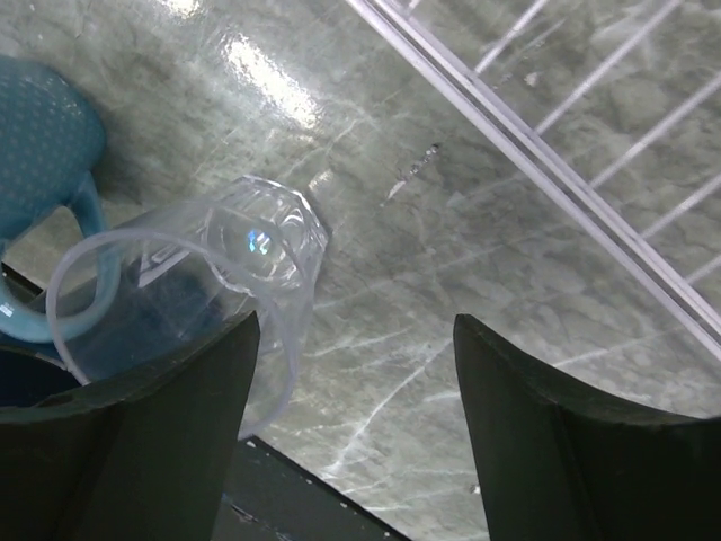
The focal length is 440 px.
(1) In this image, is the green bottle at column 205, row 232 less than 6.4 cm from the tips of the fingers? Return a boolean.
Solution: Not in the image.
